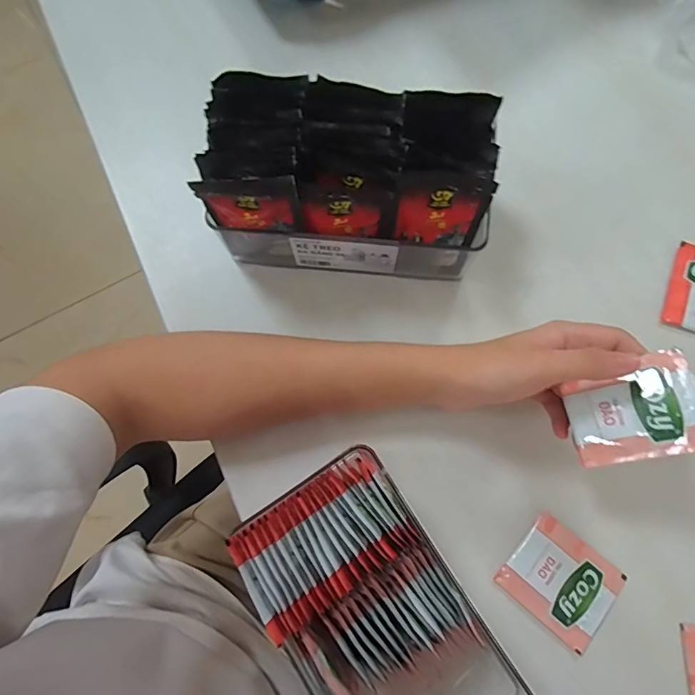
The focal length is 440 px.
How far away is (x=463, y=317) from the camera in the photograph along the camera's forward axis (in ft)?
1.23

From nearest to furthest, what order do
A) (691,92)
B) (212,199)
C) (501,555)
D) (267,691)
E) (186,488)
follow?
(212,199), (501,555), (267,691), (691,92), (186,488)

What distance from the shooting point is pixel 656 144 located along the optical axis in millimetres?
409

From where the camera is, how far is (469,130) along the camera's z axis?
301 millimetres

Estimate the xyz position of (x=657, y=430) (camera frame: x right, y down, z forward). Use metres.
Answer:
(0.194, 0.052, 0.275)

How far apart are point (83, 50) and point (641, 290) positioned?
567 mm

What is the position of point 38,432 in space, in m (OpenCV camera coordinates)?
(-0.180, 0.050, 0.256)

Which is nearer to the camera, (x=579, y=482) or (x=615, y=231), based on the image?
(x=579, y=482)

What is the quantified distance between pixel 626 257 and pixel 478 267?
13.2 cm

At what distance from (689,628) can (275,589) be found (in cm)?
30.2

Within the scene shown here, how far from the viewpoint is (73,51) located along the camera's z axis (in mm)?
429

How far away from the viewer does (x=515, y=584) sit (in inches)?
12.80

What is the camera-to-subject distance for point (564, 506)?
33.5cm

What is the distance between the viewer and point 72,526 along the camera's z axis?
0.26m

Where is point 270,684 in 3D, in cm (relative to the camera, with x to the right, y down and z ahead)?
(-6.5, 28.7, 37.5)

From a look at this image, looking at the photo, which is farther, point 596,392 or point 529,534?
point 529,534

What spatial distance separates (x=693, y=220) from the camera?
388 mm

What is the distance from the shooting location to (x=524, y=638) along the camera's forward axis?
31.7 cm

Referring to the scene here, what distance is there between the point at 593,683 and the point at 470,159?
1.230 feet

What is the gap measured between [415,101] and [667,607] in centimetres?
40.6

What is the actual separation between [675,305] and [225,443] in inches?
15.26

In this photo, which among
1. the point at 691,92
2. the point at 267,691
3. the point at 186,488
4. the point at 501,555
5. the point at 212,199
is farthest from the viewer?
the point at 186,488
